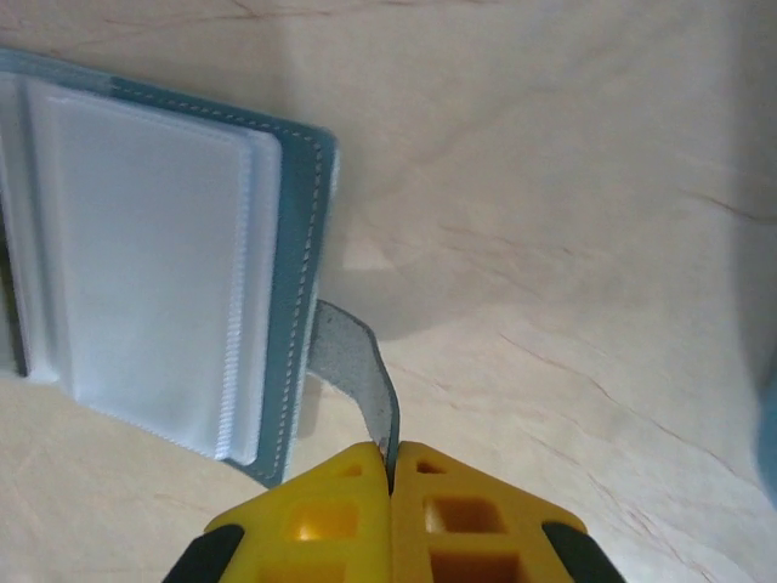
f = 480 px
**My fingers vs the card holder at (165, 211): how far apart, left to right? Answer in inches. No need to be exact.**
left by 2 in

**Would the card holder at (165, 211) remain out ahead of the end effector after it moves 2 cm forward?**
yes

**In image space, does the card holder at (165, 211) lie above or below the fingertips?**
above

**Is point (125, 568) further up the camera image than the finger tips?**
no

